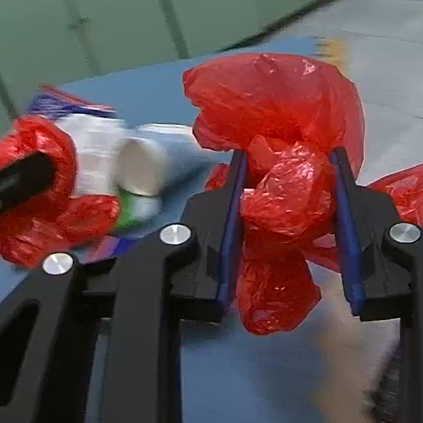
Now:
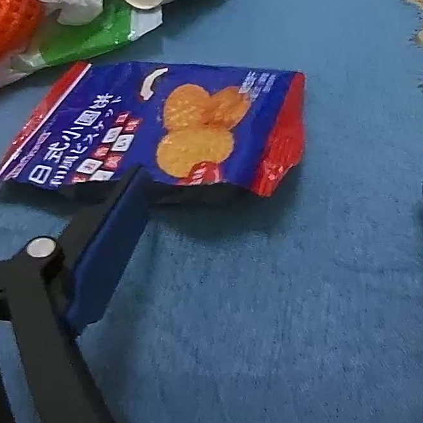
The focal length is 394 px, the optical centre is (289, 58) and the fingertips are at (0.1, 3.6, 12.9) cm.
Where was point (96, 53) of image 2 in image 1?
[120, 230]
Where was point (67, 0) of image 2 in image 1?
[92, 199]
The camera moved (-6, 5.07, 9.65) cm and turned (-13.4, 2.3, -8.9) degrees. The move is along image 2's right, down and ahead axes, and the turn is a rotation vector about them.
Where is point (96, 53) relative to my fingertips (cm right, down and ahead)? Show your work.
Match in image 1: (120, 230)
Lens distortion: too large to triangulate
Depth ≈ 19.3 cm
Right of the camera ≈ -10.3 cm
Down from the camera ≈ -0.3 cm
Offset = (right, down, depth) - fingertips = (-10.3, -0.3, 19.3) - (0.1, 3.6, 12.9) = (-10.4, -3.9, 6.4) cm
Between the fingers? no
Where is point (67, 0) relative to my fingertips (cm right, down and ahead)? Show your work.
Match in image 1: (92, 199)
Lens distortion: too large to triangulate
Depth ≈ 18.0 cm
Right of the camera ≈ -11.5 cm
Down from the camera ≈ -3.0 cm
Offset = (right, down, depth) - fingertips = (-11.5, -3.0, 18.0) - (0.1, 3.6, 12.9) = (-11.6, -6.6, 5.1) cm
Between the fingers? no
